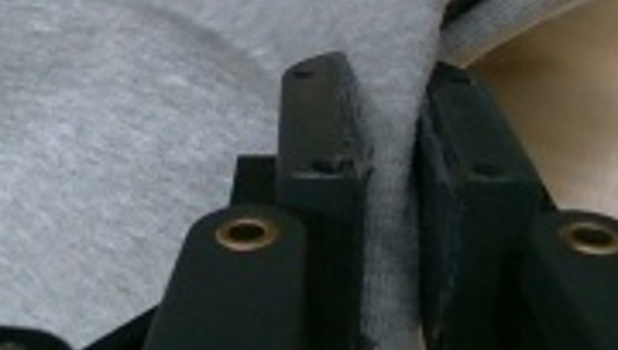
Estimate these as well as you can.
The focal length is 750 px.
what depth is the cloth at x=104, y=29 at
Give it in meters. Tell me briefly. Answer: The z-distance from the camera to the cloth at x=104, y=29 is 0.148 meters.
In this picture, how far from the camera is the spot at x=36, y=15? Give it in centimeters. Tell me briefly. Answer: Along the camera's viewing axis, the spot at x=36, y=15 is 15.7 centimeters out.
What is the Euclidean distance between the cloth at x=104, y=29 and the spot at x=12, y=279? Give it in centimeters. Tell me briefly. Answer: distance from the cloth at x=104, y=29 to the spot at x=12, y=279 is roughly 5.1 centimeters
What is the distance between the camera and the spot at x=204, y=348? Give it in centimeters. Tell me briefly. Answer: In camera coordinates, the spot at x=204, y=348 has a depth of 5.9 centimeters.
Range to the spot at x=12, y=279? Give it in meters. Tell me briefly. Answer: The spot at x=12, y=279 has a depth from the camera of 0.144 meters.
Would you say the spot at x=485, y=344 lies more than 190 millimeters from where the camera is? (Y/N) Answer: N
